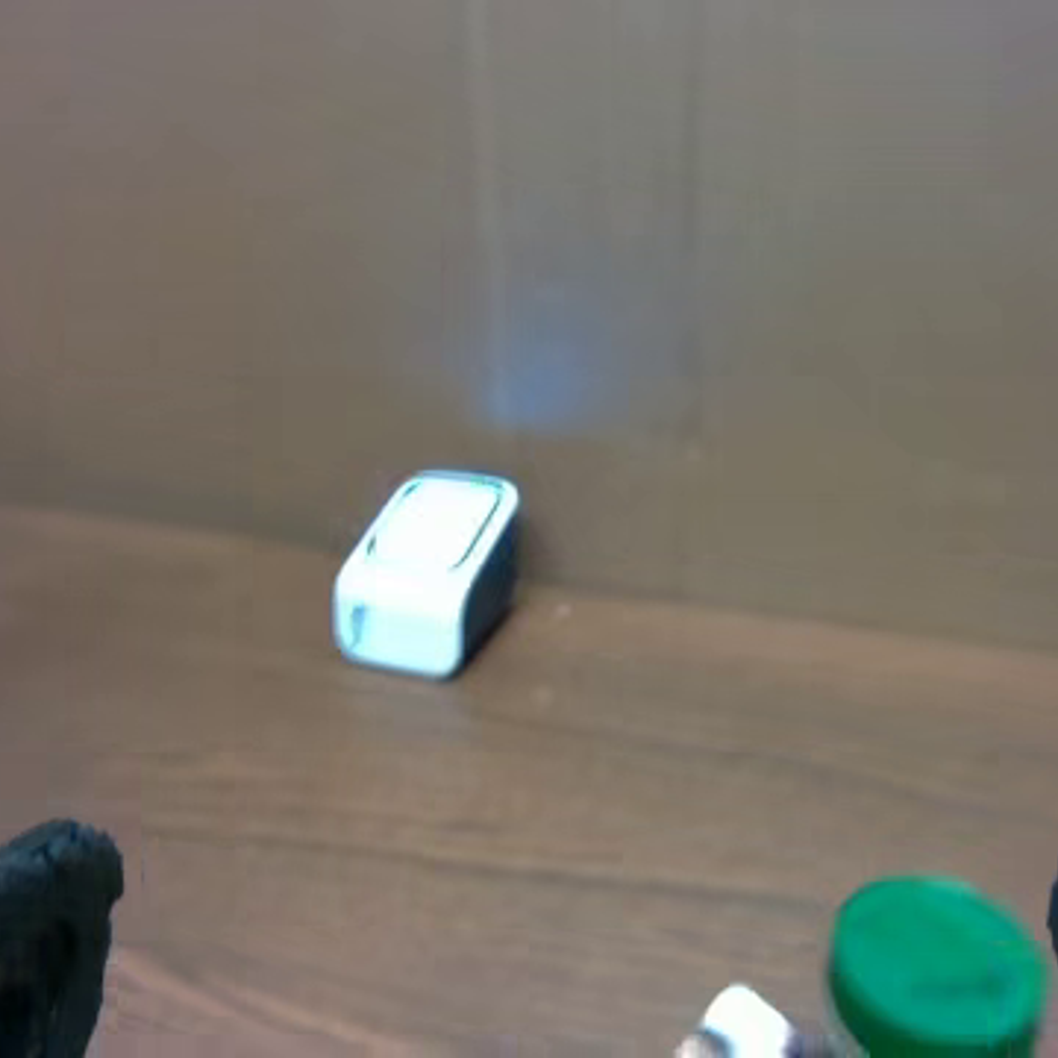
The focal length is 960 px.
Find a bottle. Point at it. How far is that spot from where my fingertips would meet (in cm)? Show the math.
Where the fingertips would meet: pixel (601, 875), depth ≈ 9.5 cm
Bottle: pixel (936, 959), depth ≈ 30.2 cm
Forward = object depth − fingertip depth = 30.2 − 9.5 = 20.7 cm
Right of the fingertips ≈ 10.6 cm
Down from the fingertips ≈ 10.4 cm
Distance = √(forward² + right² + down²) = √(20.7² + 10.6² + 10.4²) = 25.5 cm
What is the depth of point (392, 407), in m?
0.719
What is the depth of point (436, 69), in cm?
60.7
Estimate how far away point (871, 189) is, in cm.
55.1
